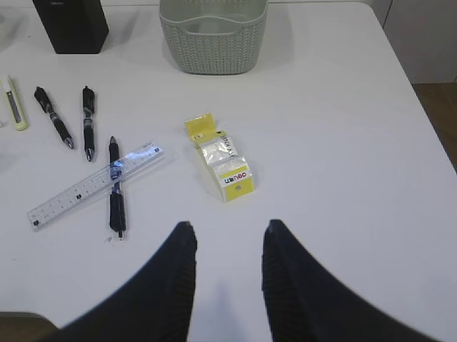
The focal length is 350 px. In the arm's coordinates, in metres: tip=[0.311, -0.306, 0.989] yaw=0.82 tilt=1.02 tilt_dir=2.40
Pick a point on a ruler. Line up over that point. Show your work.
Ruler: at (143, 156)
Going straight down, the gripper lands at: (227, 330)
Offset right in the picture ≈ -0.096 m
Offset up in the picture ≈ 0.189 m
Picture right, in the arm's axes = (cos(yaw), sin(yaw)) = (cos(0.82), sin(0.82)) = (0.682, 0.731)
Picture up, in the arm's axes = (-sin(yaw), cos(yaw)) = (-0.731, 0.682)
Move = offset right × picture right + offset up × picture up = -0.096 × (0.682, 0.731) + 0.189 × (-0.731, 0.682) = (-0.204, 0.059) m
Target = tip + move = (0.311, -0.306) + (-0.204, 0.059) = (0.107, -0.247) m
Distance to move = √((-0.204)² + 0.059²) = 0.212 m
Lined up already (within 0.02 m)? 0.212 ≥ 0.02, so no
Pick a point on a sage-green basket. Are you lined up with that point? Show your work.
Sage-green basket: at (213, 35)
Going straight down, the gripper lands at: (227, 330)
Offset right in the picture ≈ -0.013 m
Offset up in the picture ≈ 0.353 m
Picture right, in the arm's axes = (cos(yaw), sin(yaw)) = (cos(0.82), sin(0.82)) = (0.682, 0.731)
Picture up, in the arm's axes = (-sin(yaw), cos(yaw)) = (-0.731, 0.682)
Move = offset right × picture right + offset up × picture up = -0.013 × (0.682, 0.731) + 0.353 × (-0.731, 0.682) = (-0.267, 0.231) m
Target = tip + move = (0.311, -0.306) + (-0.267, 0.231) = (0.044, -0.075) m
Distance to move = √((-0.267)² + 0.231²) = 0.353 m
Lined up (within 0.02 m)? 0.353 ≥ 0.02, so no
